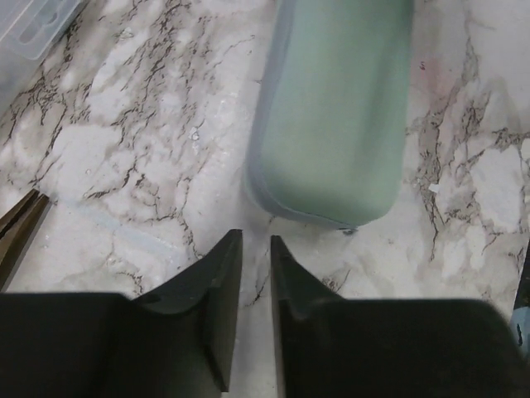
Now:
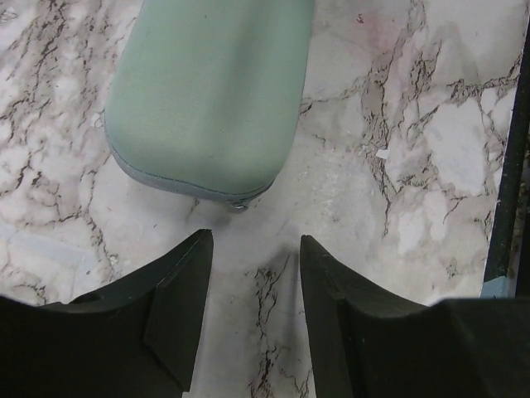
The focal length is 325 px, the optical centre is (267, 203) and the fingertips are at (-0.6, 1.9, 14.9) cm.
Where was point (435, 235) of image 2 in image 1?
[474, 264]
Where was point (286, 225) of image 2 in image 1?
[349, 242]
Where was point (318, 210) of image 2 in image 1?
[376, 232]
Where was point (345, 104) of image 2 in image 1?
[405, 141]
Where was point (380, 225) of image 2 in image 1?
[428, 250]
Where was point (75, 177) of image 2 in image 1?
[173, 182]
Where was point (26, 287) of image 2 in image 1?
[126, 275]
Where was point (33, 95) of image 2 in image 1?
[142, 106]
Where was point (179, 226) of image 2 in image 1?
[259, 235]
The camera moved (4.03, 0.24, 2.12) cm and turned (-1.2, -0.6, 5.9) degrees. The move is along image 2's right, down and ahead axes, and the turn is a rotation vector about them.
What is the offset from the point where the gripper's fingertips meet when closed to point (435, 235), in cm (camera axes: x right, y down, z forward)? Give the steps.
Match in image 1: (474, 264)
Lens distortion: small
With the camera's turn undone = (474, 264) rotated by (1.2, 0.6, -5.9) degrees = (483, 236)
Shift in x = 483 - 435 = 48 px
Pixels from centre = 483 - 267 = 216 px
Depth = (focal length × move right - pixels from centre × move ahead) / shift = (325 × 4.03 - 216 × 2.12) / 48 = (1309.75 - 457.92) / 48 = 851.83 / 48 = 17.7 cm
Right of the camera = (x - centre x) × depth / focal length = (435 - 267) × 17.7 / 325 = 9.1 cm
Down from the camera = (y - centre y) × depth / focal length = (235 - 203) × 17.7 / 325 = 1.7 cm
Offset = (right, down, depth) - fingertips = (9.1, 1.7, 17.7) - (-0.6, 1.9, 14.9) = (9.7, -0.2, 2.8) cm
Is that point where the fingertips would close? no
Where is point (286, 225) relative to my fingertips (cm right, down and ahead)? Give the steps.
Match in image 1: (349, 242)
Lens distortion: small
With the camera's turn undone = (349, 242) rotated by (1.2, 0.6, -5.9) degrees = (356, 226)
Shift in x = 356 - 286 = 70 px
Pixels from centre = 356 - 267 = 89 px
Depth = (focal length × move right - pixels from centre × move ahead) / shift = (325 × 4.03 - 89 × 2.12) / 70 = (1309.75 - 188.68) / 70 = 1121.07 / 70 = 16.0 cm
Right of the camera = (x - centre x) × depth / focal length = (286 - 267) × 16.0 / 325 = 0.9 cm
Down from the camera = (y - centre y) × depth / focal length = (225 - 203) × 16.0 / 325 = 1.1 cm
Offset = (right, down, depth) - fingertips = (0.9, 1.1, 16.0) - (-0.6, 1.9, 14.9) = (1.5, -0.8, 1.1) cm
Is that point where the fingertips would close? maybe
